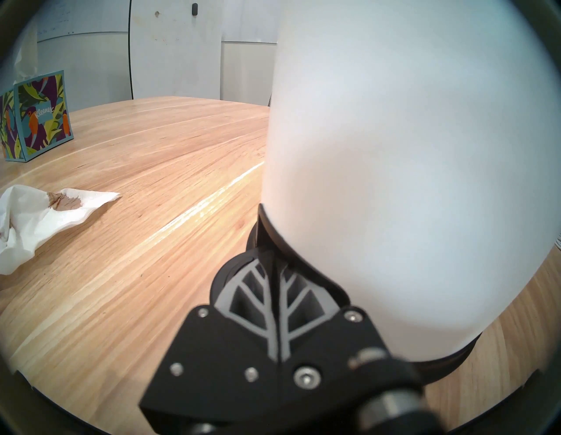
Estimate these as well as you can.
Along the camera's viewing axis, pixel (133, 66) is 151.3 cm out.
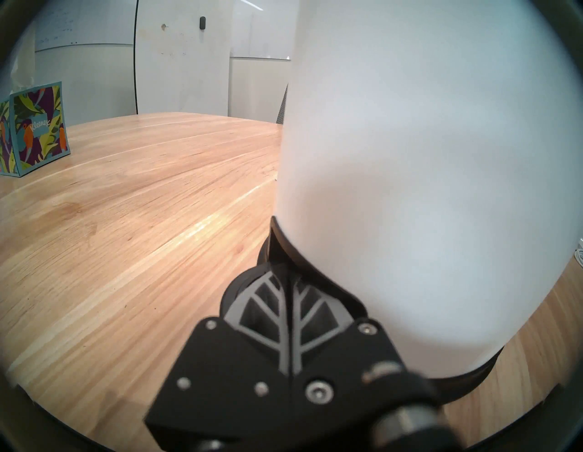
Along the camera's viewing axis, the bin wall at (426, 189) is 5.8 cm out.
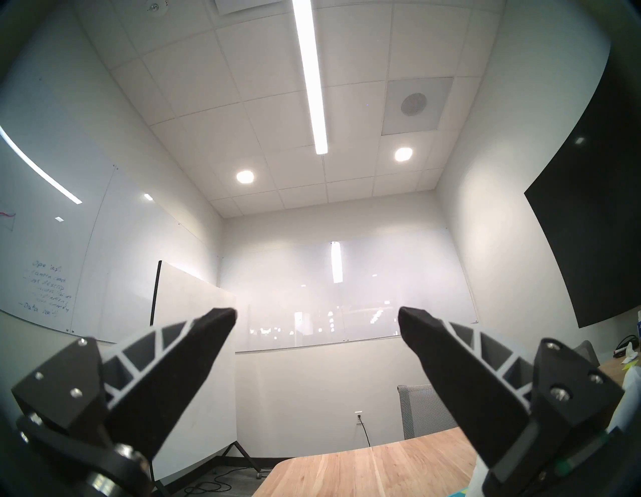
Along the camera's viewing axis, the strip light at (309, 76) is 165.4 cm out.
